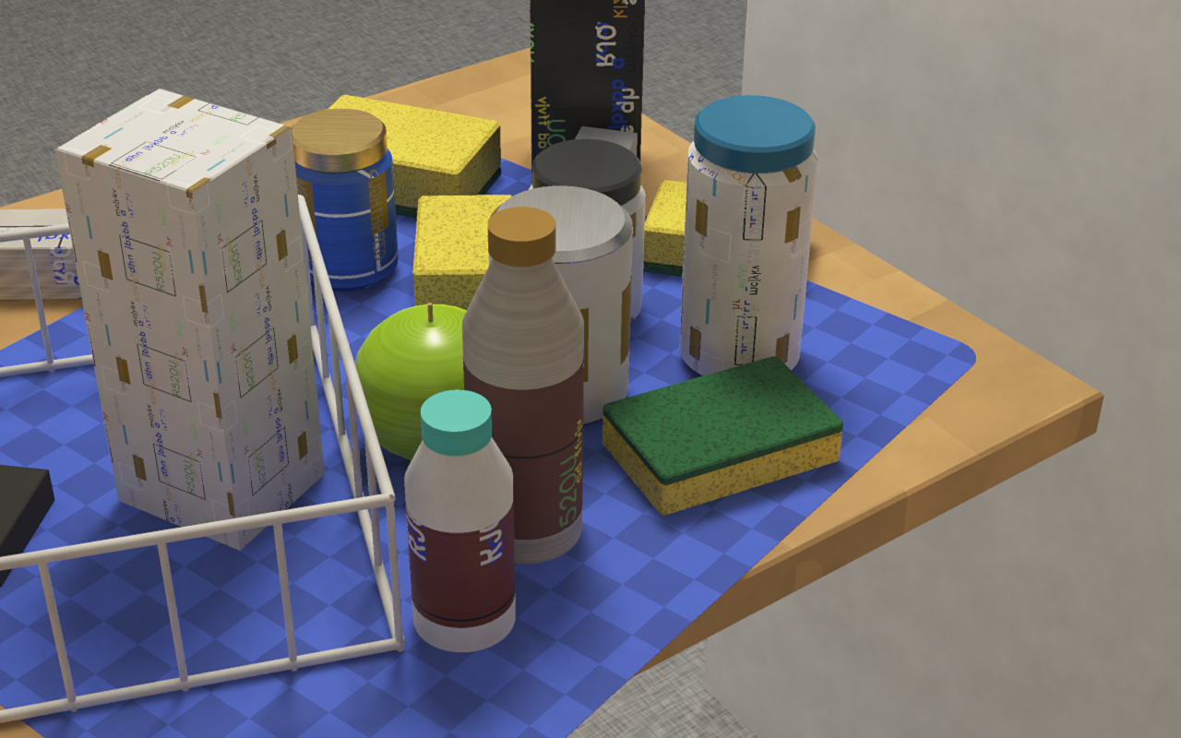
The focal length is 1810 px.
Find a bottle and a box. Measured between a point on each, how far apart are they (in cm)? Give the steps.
Bottle: pixel (460, 527), depth: about 77.5 cm
Box: pixel (196, 308), depth: about 79.6 cm
Offset across the image: about 15.1 cm
Depth offset = 79.6 - 77.5 = 2.1 cm
Total distance = sqrt(offset across the image^2 + depth offset^2) = sqrt(15.1^2 + 2.1^2) = 15.2 cm
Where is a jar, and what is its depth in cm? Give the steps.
Position in the image: (746, 232)
Opposite edges: (743, 363), (755, 95)
Size in the image = sqrt((755 - 743)^2 + (363 - 95)^2) = 268 px
True size: about 14.3 cm
Depth = focal length * true size / size in the image = 1810 * 14.3 / 268 = 96.6 cm
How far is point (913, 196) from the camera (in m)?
1.391
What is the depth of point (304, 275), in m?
0.852
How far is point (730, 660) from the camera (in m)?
1.858
